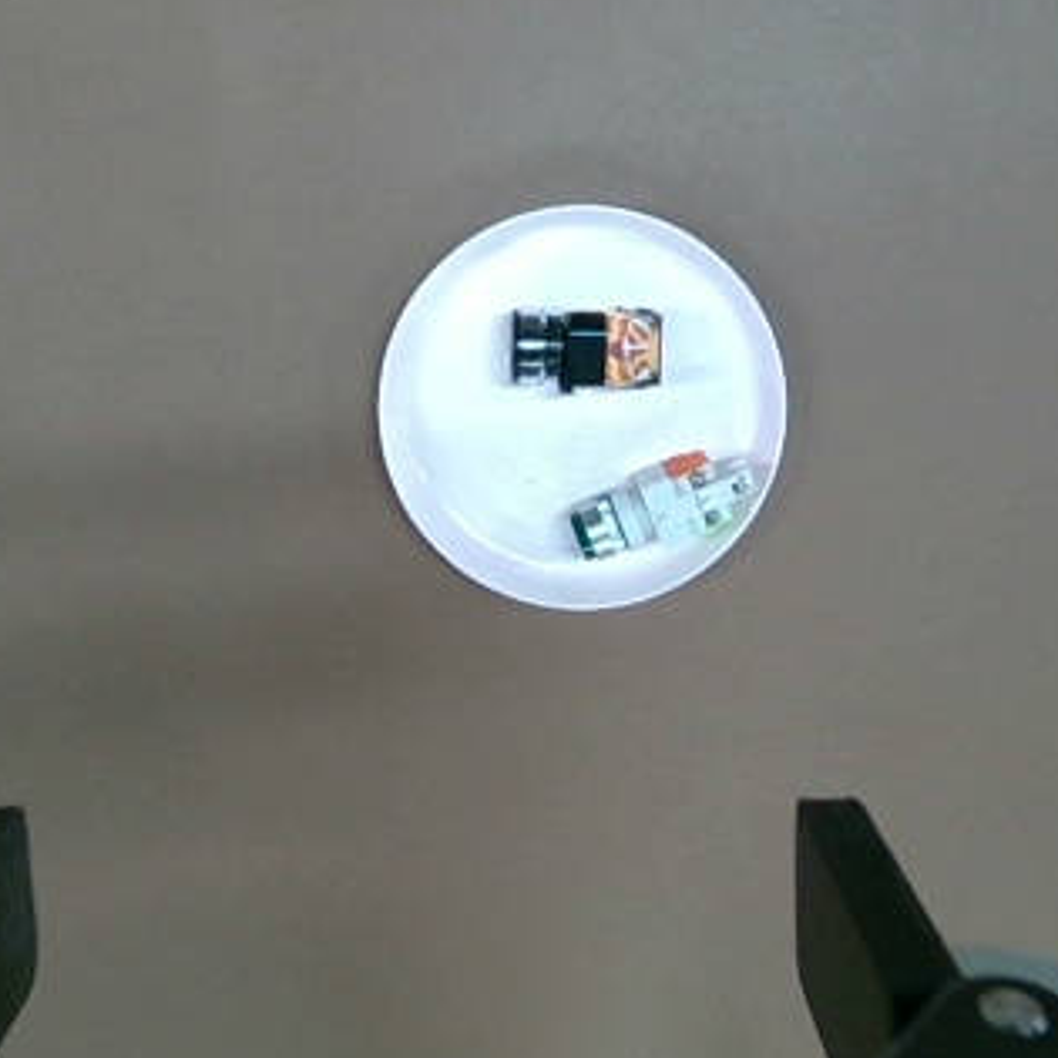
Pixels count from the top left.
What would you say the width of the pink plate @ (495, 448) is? approx. 18.7 centimeters
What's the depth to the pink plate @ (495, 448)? approx. 60.8 centimeters
